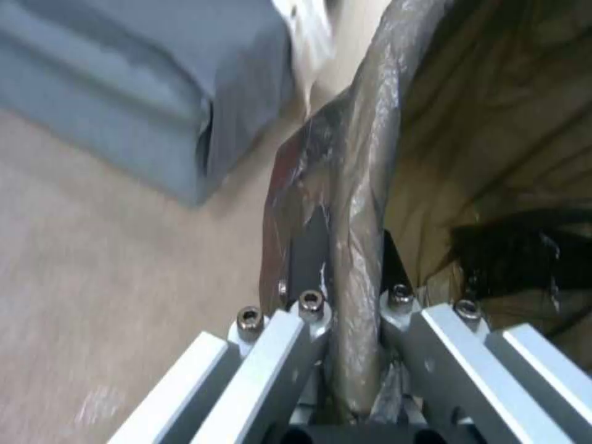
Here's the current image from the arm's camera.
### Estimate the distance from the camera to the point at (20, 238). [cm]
About 54.8 centimetres.

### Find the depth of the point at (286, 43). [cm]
About 74.6 centimetres.

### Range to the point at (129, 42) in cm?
About 51.9 centimetres.

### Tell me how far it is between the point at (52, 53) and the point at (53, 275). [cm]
About 32.8 centimetres.

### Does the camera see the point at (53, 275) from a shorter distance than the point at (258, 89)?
Yes.

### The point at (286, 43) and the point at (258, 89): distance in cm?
About 15.8 centimetres.

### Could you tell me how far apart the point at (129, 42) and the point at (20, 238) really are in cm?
About 33.6 centimetres.

